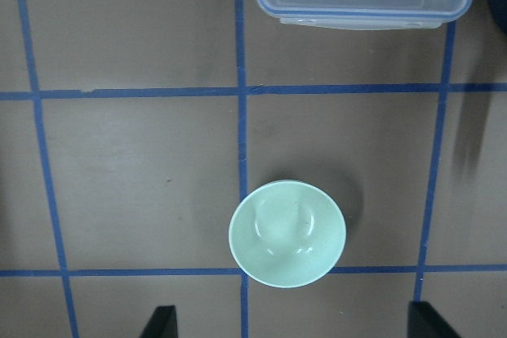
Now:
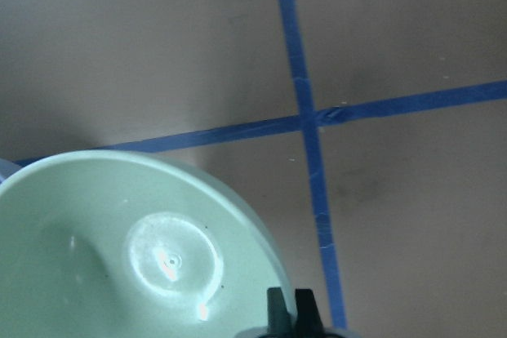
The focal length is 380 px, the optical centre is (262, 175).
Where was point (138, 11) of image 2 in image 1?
[153, 11]
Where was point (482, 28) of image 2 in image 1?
[330, 59]
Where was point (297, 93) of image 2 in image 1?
[238, 75]
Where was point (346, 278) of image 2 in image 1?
[251, 178]
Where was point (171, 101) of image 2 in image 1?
[166, 67]
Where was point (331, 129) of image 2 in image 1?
[253, 97]
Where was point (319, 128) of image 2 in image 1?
[247, 96]
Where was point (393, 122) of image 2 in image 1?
[284, 98]
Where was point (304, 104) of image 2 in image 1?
[241, 81]
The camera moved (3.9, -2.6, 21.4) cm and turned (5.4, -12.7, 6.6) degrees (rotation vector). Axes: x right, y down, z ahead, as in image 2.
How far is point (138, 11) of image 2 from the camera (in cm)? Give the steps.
Same point in image 1: (153, 11)
Lens distortion: small
Corrected for the turn = (153, 11) rotated by (-5.4, 12.7, -6.6) degrees = (227, 65)
Shift in x = 227 - 138 = 89 px
Pixels from centre = 227 - 262 = -35 px
Depth = (focal length * move right - pixels from centre * move ahead) / shift = (380 * 3.9 - (-35) * 21.4) / 89 = (1482 - (-749)) / 89 = 2231 / 89 = 25.1 cm
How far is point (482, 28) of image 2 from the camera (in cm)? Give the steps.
Same point in image 1: (330, 59)
Lens distortion: small
Corrected for the turn = (330, 59) rotated by (-5.4, 12.7, -6.6) degrees = (406, 79)
Shift in x = 406 - 482 = -76 px
Pixels from centre = 406 - 262 = 144 px
Depth = (focal length * move right - pixels from centre * move ahead) / shift = (380 * 3.9 - 144 * 21.4) / (-76) = (1482 - 3081.6) / (-76) = -1599.6 / (-76) = 21.0 cm
